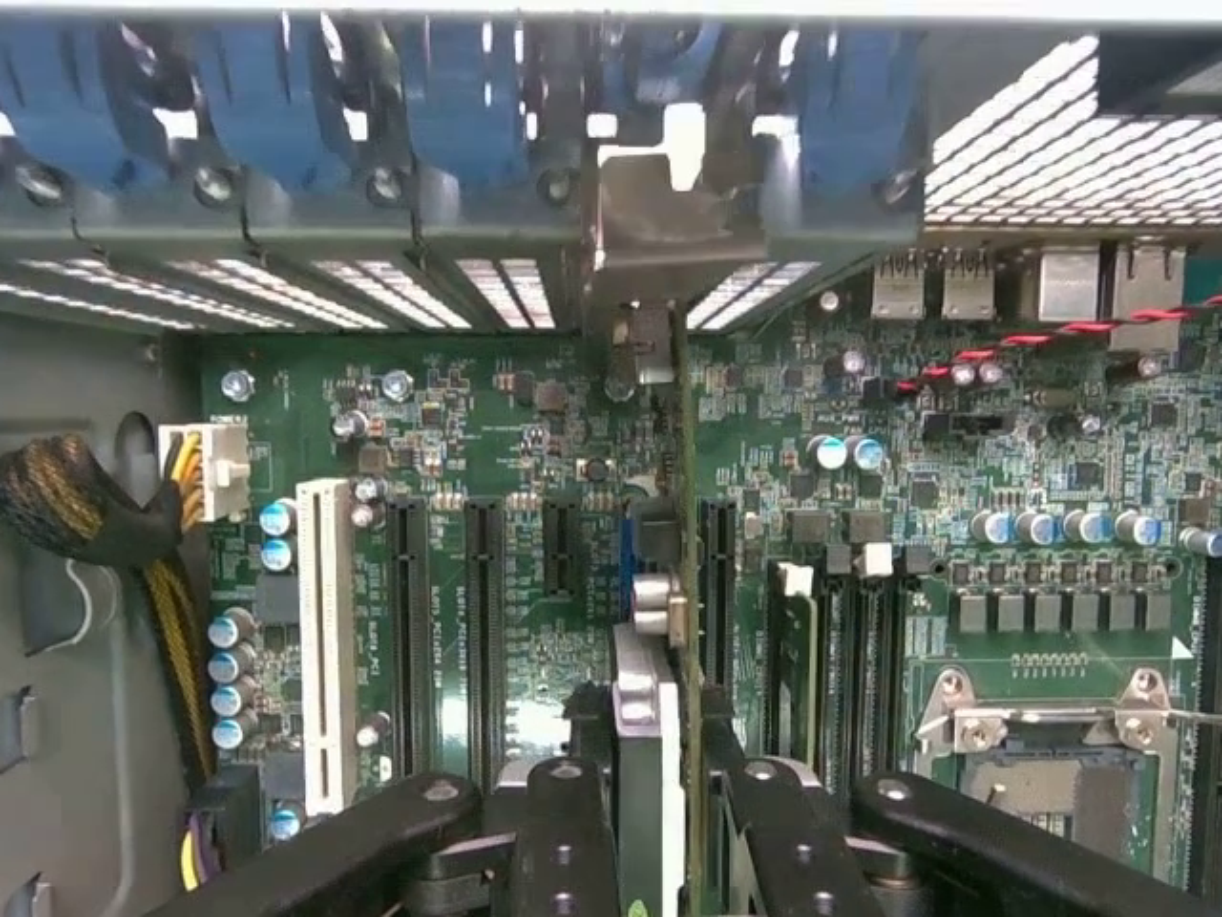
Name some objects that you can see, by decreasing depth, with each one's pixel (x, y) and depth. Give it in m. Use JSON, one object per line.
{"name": "green motherboard", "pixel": [934, 579], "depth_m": 0.207}
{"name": "black PCI slot", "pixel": [485, 618], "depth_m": 0.203}
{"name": "silver capacitor", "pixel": [1207, 543], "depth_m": 0.202}
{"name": "silver capacitor", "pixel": [377, 726], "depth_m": 0.201}
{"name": "silver capacitor", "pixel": [1079, 526], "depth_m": 0.201}
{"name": "silver capacitor", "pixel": [1133, 528], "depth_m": 0.200}
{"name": "silver capacitor", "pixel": [1032, 528], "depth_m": 0.200}
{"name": "silver capacitor", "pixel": [993, 528], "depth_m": 0.200}
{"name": "black PCI slot", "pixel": [716, 518], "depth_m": 0.198}
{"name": "black PCI slot", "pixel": [560, 516], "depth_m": 0.198}
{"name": "black PCI slot", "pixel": [407, 528], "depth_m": 0.197}
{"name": "silver capacitor", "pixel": [228, 734], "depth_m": 0.197}
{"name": "silver capacitor", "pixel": [235, 625], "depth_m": 0.197}
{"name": "silver capacitor", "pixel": [228, 700], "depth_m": 0.197}
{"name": "silver capacitor", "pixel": [226, 665], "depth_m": 0.196}
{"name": "silver capacitor", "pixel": [365, 490], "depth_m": 0.193}
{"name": "silver capacitor", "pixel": [348, 425], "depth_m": 0.193}
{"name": "silver capacitor", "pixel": [365, 514], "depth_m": 0.193}
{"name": "white PCI slot", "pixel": [325, 530], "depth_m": 0.189}
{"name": "white power connector", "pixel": [224, 447], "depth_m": 0.183}

